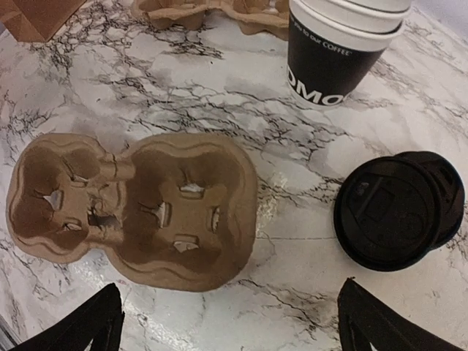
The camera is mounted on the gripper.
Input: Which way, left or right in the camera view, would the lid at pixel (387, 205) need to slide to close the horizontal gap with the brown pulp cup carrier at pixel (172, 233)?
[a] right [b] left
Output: b
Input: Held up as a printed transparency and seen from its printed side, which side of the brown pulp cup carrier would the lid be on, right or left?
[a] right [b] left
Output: a
